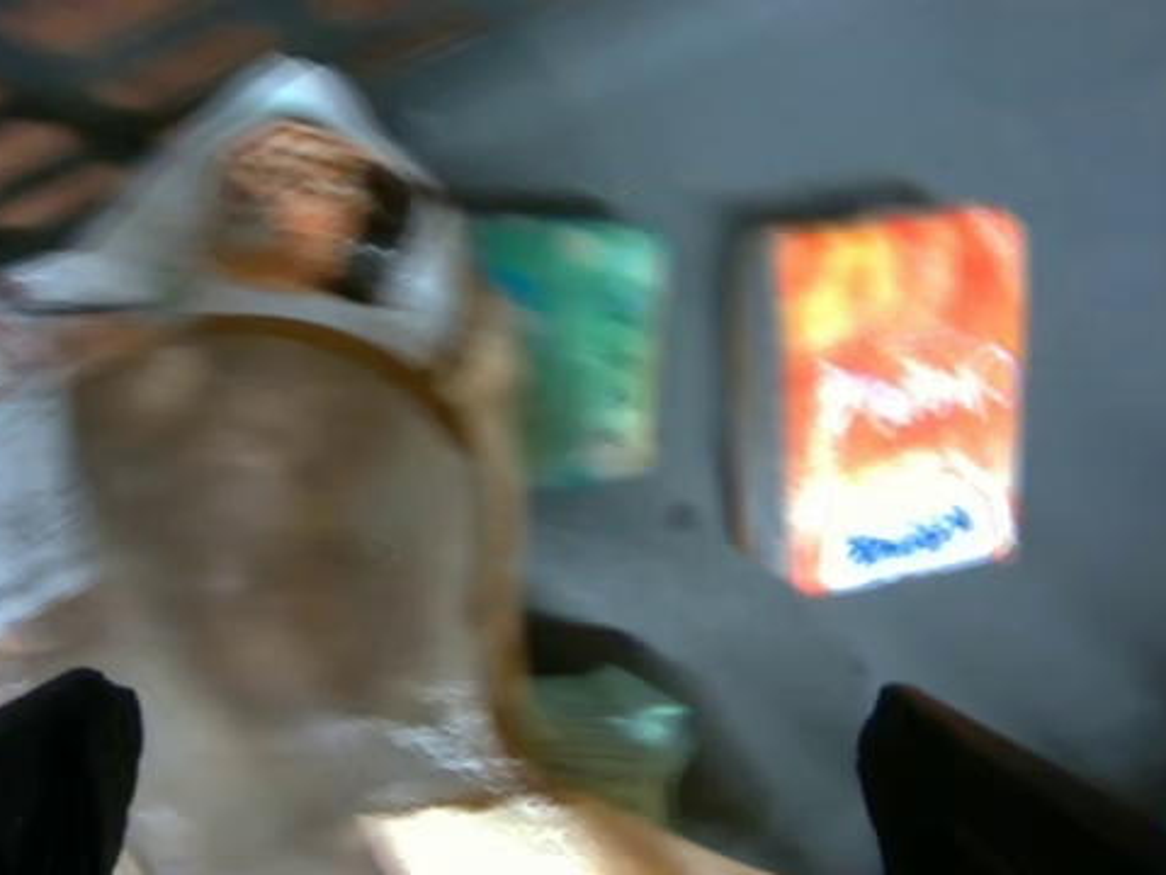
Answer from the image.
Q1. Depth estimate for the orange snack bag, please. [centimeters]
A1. 15.6 cm.

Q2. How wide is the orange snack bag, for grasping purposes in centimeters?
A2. 5.0 cm.

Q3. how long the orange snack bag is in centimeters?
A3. 7.4 cm.

